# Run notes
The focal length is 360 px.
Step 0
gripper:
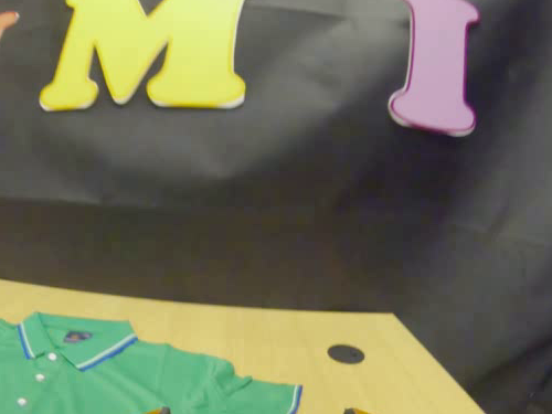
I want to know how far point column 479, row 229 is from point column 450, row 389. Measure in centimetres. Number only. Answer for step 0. 29.7
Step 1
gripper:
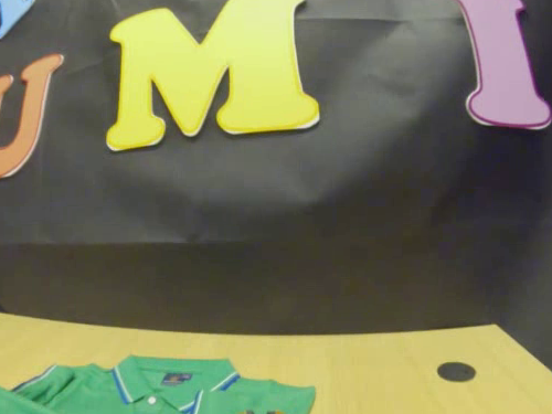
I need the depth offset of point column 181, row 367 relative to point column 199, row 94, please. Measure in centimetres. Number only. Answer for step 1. -9.9
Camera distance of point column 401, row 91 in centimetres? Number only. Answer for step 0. 47.1
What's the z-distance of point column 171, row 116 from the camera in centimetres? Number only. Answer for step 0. 49.2
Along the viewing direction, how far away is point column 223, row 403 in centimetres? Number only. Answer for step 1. 33.7
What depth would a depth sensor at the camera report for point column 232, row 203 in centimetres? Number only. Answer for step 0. 51.0
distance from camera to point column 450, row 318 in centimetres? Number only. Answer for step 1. 49.9
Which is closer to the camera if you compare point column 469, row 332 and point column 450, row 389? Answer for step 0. point column 450, row 389
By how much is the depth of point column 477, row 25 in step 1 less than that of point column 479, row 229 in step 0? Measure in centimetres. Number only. 12.1
